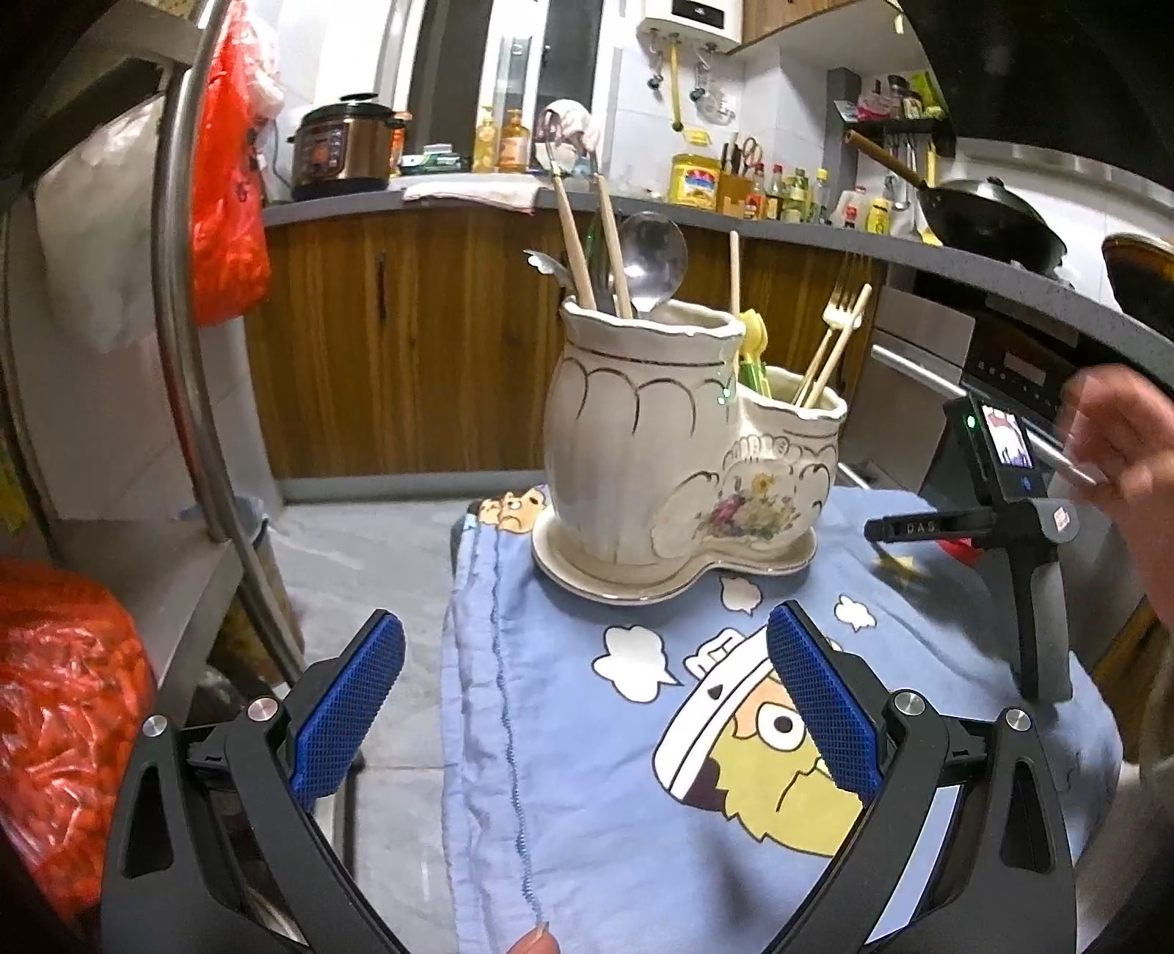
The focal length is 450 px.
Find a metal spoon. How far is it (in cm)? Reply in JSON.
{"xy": [654, 246], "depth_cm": 20.6}
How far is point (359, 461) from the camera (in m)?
1.061
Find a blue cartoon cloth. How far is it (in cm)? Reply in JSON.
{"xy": [642, 793], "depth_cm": 14.9}
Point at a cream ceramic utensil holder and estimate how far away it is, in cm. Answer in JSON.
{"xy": [670, 465], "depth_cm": 18.5}
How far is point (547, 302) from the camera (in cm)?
95.6
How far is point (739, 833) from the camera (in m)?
0.133
